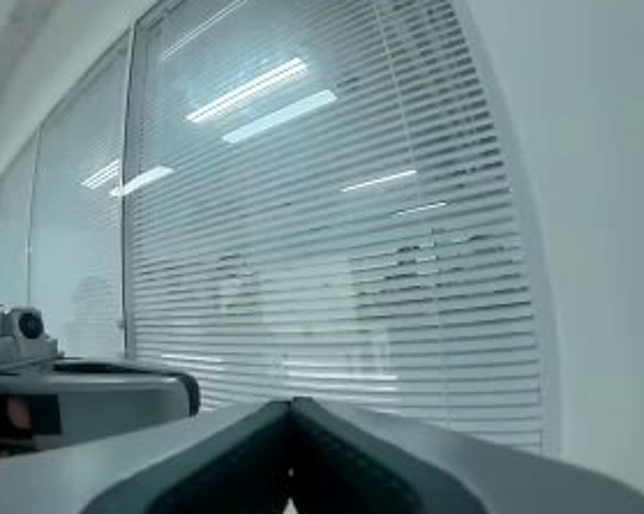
Find the depth of the spot at pixel (469, 252). I need it in cm.
=> 60.3 cm
Find the depth of the spot at pixel (575, 180). I need it in cm.
=> 51.2 cm
Find the depth of the spot at pixel (95, 284). I need it in cm.
=> 117.4 cm
Find the depth of the spot at pixel (361, 203). I need it in cm.
=> 70.0 cm
